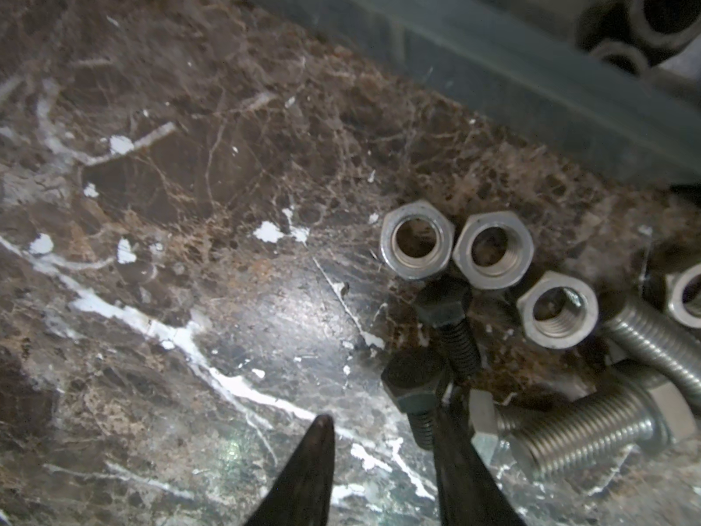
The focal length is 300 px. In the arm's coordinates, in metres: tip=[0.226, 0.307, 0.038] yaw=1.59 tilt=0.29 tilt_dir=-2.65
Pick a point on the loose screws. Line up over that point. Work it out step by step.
Loose screws: at (666, 346)
Where the gripper would land: (391, 378)
Error right in the picture ~ 0.088 m
Error up in the picture ~ 0.025 m
Picture right, in the arm's axes = (cos(yaw), sin(yaw)) = (cos(1.59), sin(1.59)) = (-0.019, 1.000)
Picture up, in the arm's axes = (-sin(yaw), cos(yaw)) = (-1.000, -0.019)
Move = error right * picture right + error up * picture up = 0.088 * (-0.019, 1.000) + 0.025 * (-1.000, -0.019) = (-0.027, 0.088) m
Target = tip + move = (0.226, 0.307) + (-0.027, 0.088) = (0.199, 0.395) m
Length of the move = sqrt((-0.027)**2 + 0.088**2) = 0.092 m
Lined up before the move (within 0.02 m)? 0.092 >= 0.02, so no
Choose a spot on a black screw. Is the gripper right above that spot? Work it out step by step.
Black screw: at (413, 387)
Where the gripper would land: (391, 378)
Error right in the picture ~ 0.009 m
Error up in the picture ~ 0.010 m (measured parallel to the ground, though from here the point appears below the landing spot)
Picture right, in the arm's axes = (cos(yaw), sin(yaw)) = (cos(1.59), sin(1.59)) = (-0.019, 1.000)
Picture up, in the arm's axes = (-sin(yaw), cos(yaw)) = (-1.000, -0.019)
Move = error right * picture right + error up * picture up = 0.009 * (-0.019, 1.000) + 0.010 * (-1.000, -0.019) = (-0.010, 0.009) m
Target = tip + move = (0.226, 0.307) + (-0.010, 0.009) = (0.216, 0.316) m
Length of the move = sqrt((-0.010)**2 + 0.009**2) = 0.013 m
Lined up (within 0.02 m)? 0.013 < 0.02, so yes
